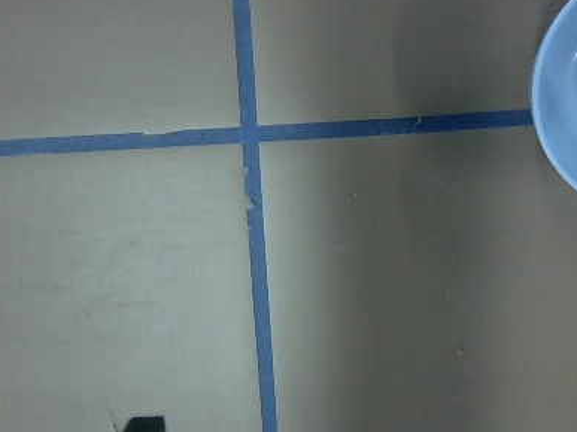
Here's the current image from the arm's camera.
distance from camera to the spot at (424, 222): 16.7 inches
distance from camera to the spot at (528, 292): 17.0 inches
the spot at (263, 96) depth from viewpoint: 16.1 inches
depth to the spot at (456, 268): 16.9 inches
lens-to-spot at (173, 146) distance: 16.5 inches
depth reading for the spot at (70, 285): 17.5 inches
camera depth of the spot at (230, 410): 18.1 inches
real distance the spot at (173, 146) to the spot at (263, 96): 2.5 inches
